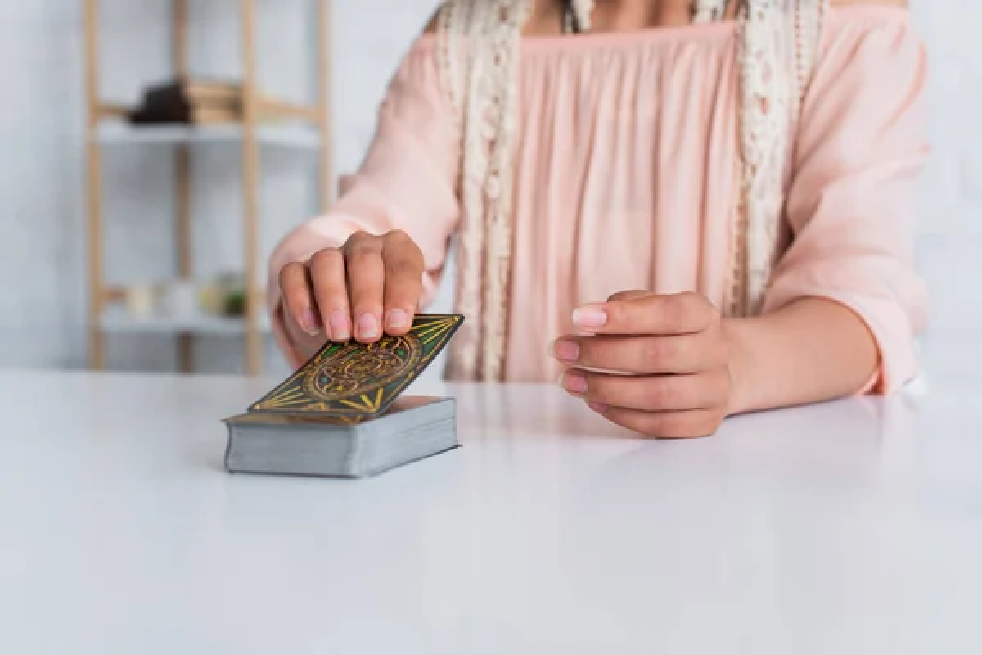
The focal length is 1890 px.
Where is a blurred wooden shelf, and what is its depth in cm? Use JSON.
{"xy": [208, 135], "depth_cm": 302.1}
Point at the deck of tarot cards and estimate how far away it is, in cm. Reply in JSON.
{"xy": [349, 411], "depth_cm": 104.9}
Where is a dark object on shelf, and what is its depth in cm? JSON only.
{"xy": [190, 103], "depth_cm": 301.4}
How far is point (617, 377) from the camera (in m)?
1.145
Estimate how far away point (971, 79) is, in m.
2.637
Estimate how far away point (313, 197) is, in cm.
321.5
